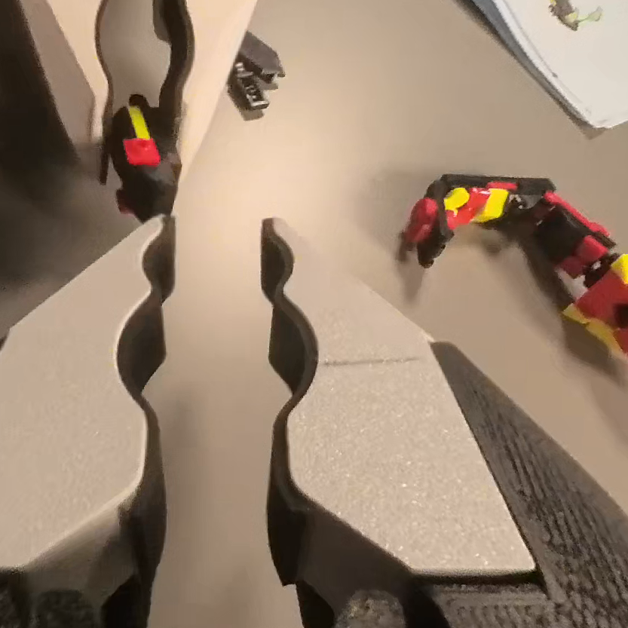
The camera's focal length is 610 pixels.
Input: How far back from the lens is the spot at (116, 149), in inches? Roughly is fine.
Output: roughly 6 inches
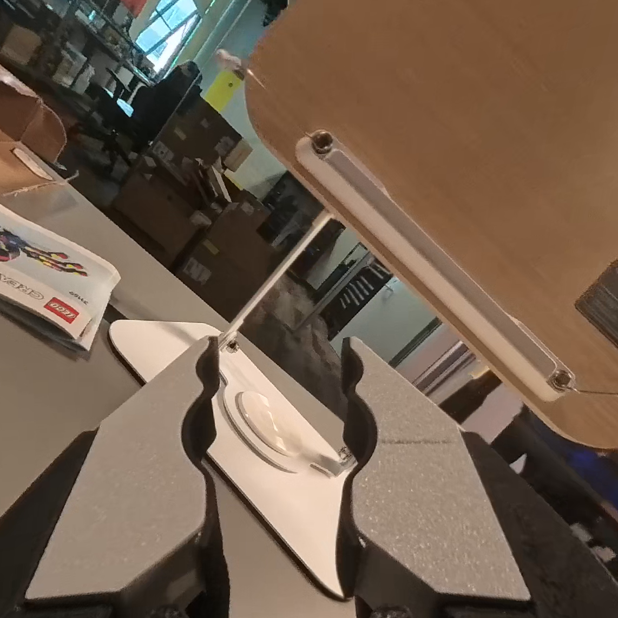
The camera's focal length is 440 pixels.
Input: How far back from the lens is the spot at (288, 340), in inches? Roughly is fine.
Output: roughly 150 inches
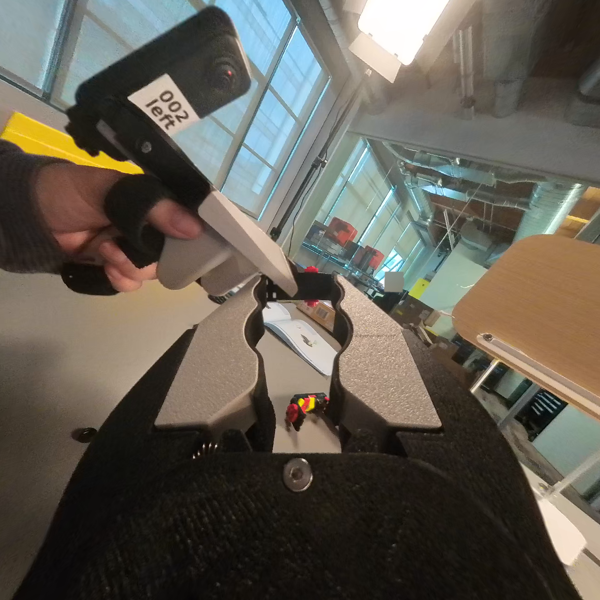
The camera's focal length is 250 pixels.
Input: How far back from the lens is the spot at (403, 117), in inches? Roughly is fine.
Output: roughly 118 inches
